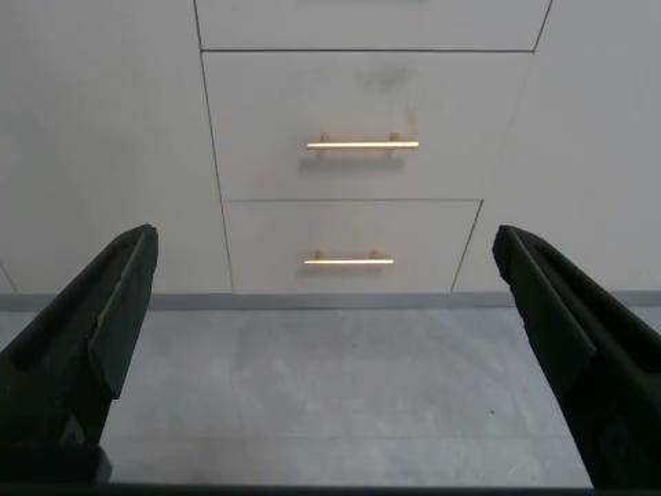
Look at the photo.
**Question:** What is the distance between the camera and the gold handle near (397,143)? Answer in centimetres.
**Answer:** Around 60.1 centimetres.

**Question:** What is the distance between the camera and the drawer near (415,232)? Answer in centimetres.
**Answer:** Around 74.0 centimetres.

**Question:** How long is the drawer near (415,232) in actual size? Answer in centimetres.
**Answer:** Around 39.8 centimetres, longest side.

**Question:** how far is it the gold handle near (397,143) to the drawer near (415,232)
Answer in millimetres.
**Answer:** I'd say 189 millimetres.

